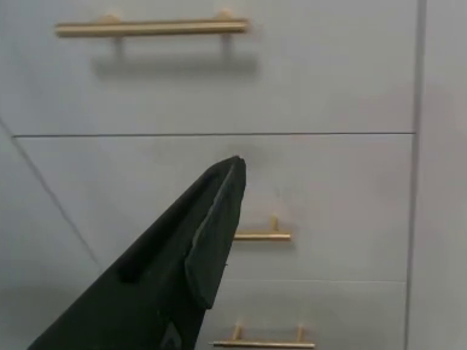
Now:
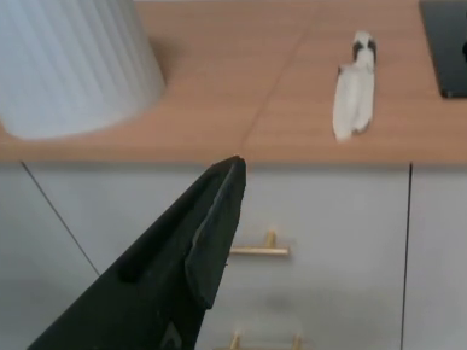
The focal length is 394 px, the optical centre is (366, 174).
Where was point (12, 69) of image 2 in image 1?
out of view
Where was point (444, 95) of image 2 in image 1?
out of view
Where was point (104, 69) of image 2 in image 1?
out of view
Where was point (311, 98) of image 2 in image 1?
out of view
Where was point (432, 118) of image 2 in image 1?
out of view
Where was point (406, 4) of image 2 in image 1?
out of view
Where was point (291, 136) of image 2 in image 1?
out of view
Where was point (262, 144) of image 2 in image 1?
out of view
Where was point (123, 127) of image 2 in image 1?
out of view
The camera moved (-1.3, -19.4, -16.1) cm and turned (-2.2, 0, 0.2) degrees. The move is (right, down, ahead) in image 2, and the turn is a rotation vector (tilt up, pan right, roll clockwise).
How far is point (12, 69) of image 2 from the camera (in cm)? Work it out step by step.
In image 1: out of view, so can't triangulate
Estimated depth ~ 33.6 cm
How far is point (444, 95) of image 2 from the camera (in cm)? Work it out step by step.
In image 1: out of view, so can't triangulate
Estimated depth ~ 42.1 cm
